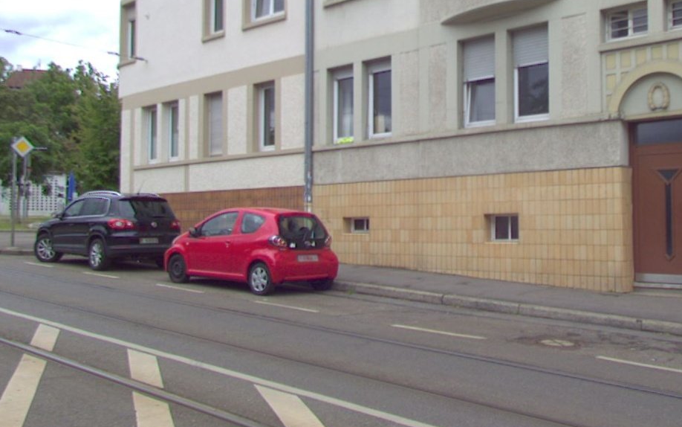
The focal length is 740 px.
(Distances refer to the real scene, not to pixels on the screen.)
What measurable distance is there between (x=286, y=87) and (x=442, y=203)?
5.66m

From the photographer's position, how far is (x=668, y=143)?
11.4 m

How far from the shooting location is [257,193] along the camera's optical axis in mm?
18737

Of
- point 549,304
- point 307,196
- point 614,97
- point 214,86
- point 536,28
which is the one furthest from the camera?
point 214,86

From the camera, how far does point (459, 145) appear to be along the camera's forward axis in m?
14.1

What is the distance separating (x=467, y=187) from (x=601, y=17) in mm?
3872

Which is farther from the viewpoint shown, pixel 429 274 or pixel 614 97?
pixel 429 274

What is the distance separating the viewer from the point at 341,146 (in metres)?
16.5

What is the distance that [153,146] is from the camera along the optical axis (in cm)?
2327

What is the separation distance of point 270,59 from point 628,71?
31.4 feet

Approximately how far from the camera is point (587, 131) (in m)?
12.1

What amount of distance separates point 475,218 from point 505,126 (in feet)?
5.83

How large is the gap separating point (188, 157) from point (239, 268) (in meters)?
8.75

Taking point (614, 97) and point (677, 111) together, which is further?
point (614, 97)

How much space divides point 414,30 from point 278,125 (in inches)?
184

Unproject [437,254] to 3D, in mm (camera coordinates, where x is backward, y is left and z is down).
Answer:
(-14427, -1916, 770)

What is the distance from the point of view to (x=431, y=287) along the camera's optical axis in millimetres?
13037

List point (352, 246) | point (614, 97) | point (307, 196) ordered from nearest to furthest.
point (614, 97), point (352, 246), point (307, 196)

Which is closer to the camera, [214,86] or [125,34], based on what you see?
[214,86]

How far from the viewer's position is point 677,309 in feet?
33.1

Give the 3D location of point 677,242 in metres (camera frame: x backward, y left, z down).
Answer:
(-11.32, -5.35, 0.45)

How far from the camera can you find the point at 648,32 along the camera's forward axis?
11498mm

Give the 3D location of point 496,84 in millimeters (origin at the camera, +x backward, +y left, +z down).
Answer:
(-13436, -2889, -2327)
